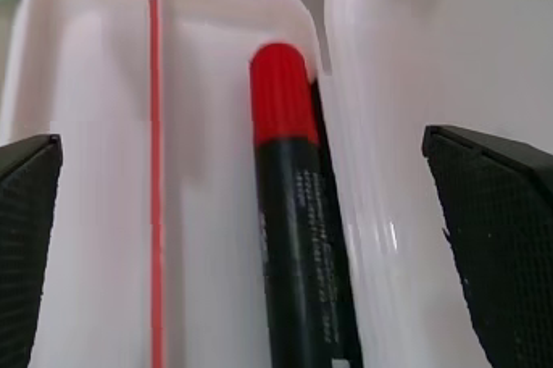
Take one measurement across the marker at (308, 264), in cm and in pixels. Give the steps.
Actual size ≈ 2.0 cm
Endpoints: (265, 268), (345, 261)
Size in pixels = sqrt((345 - 265)^2 + (268 - 261)^2) = 80 px
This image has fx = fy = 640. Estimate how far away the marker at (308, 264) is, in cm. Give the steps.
Depth = focal length * actual size / size in pixels = 640 * 2.0 / 80 = 16.0 cm
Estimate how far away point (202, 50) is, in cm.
19.4
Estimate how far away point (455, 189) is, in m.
0.095
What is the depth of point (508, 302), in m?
0.078
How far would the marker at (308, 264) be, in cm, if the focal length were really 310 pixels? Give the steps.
Depth = focal length * actual size / size in pixels = 310 * 2.0 / 80 = 7.8 cm
